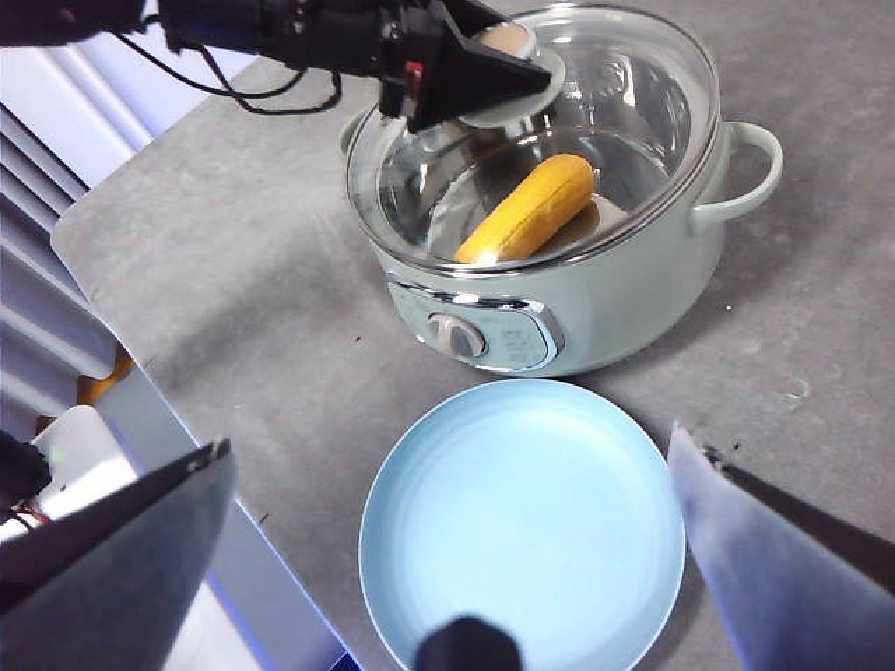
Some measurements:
Seen from the camera, to align the gripper with the lid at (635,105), should I move the gripper left or right?
Answer:
right
Cropping away the upper part of the picture bit by bit, which of the knob or the lid is the last to remain?
Answer:
the knob
If I poke the right side of the lid, as seen in the image, does it move closer to the knob?
Answer:
yes
In a NumPy image array indexed as img[row, col] with row 0 at the top, is the row index of the knob larger than that of the corn?
Answer:
yes
